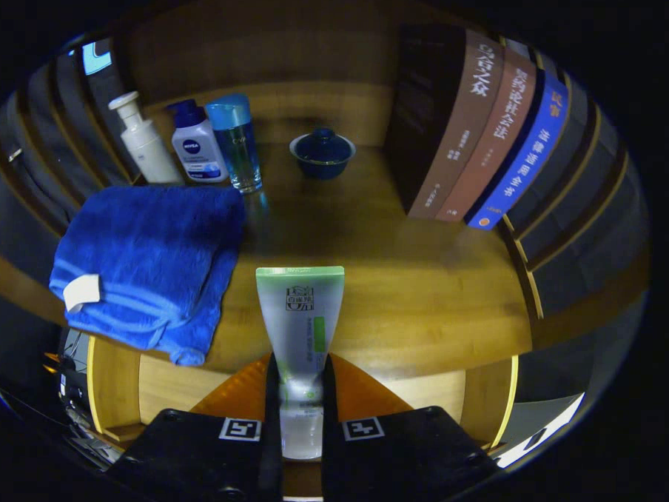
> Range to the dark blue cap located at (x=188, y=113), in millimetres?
About 177 mm
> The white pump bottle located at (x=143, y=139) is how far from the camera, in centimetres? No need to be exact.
About 17 cm
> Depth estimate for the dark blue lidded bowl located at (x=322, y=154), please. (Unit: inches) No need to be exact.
About 10 in
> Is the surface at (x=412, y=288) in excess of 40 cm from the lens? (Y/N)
N
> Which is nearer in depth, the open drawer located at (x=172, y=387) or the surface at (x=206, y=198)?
The surface at (x=206, y=198)
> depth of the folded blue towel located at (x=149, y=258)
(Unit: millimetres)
About 145 mm
